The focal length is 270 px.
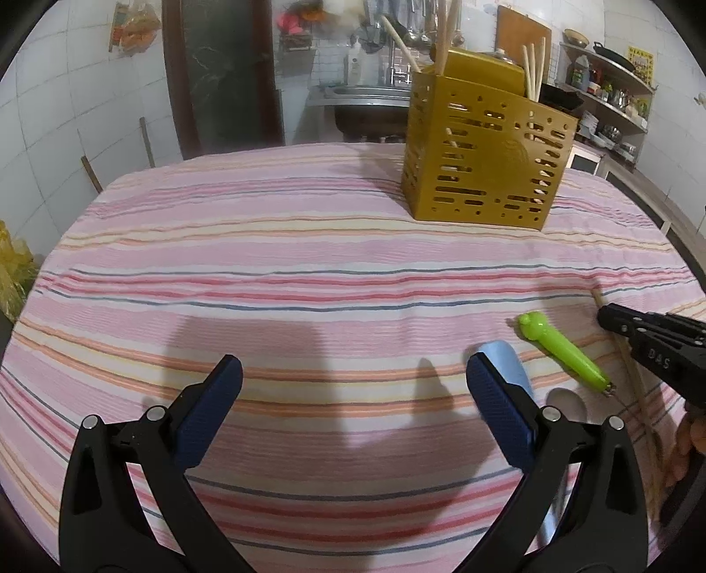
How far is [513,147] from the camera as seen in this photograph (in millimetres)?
182

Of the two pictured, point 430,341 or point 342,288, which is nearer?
point 430,341

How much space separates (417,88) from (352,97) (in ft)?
2.461

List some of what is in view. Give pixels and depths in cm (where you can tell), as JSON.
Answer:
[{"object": "sink", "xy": [366, 95]}, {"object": "utensil holder", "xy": [486, 163], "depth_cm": 19.6}, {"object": "blue spoon", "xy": [508, 366], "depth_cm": 12.8}, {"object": "chopstick", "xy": [636, 379]}]

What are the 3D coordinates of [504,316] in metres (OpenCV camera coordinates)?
(0.100, 0.024, 0.159)

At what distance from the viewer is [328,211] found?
238 mm

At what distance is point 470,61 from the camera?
0.185 meters

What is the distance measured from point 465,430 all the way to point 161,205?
0.350 m

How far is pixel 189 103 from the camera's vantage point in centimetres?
109.8

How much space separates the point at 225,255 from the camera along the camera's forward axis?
0.639 feet

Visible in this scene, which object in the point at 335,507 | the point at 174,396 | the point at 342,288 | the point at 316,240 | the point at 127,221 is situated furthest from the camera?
the point at 127,221

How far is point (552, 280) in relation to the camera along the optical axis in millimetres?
182

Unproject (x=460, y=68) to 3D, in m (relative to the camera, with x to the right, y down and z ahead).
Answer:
(0.106, -0.210, 0.193)

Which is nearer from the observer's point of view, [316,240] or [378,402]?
[378,402]

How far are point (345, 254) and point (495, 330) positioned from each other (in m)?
0.116

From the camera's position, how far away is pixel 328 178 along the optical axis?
283mm

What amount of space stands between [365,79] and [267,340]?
56.27 inches

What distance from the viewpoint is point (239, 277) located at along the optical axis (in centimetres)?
18.0
